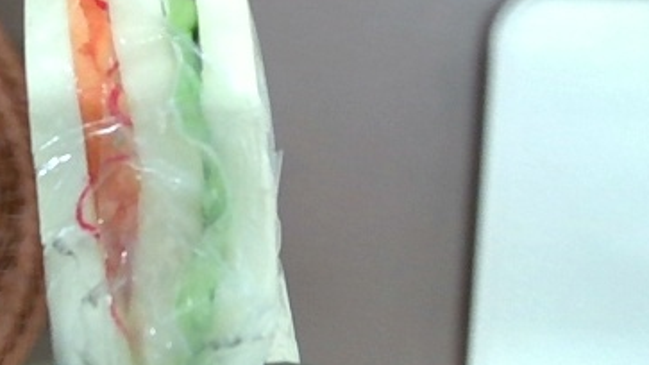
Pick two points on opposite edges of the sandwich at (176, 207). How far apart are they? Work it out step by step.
Real span ≈ 4.5 cm
Edge pixels: (41, 221), (276, 197)
Span in the image = √((276 - 41)² + (221 - 197)²) = 236 px
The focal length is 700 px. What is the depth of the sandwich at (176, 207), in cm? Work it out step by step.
Depth = focal length × real span / span in the image = 700 × 4.5 / 236 = 13.3 cm
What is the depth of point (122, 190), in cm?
13.1
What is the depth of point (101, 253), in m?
0.127
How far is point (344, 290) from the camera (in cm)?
40.3
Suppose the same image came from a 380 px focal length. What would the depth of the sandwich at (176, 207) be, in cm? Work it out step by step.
Depth = focal length × real span / span in the image = 380 × 4.5 / 236 = 7.2 cm
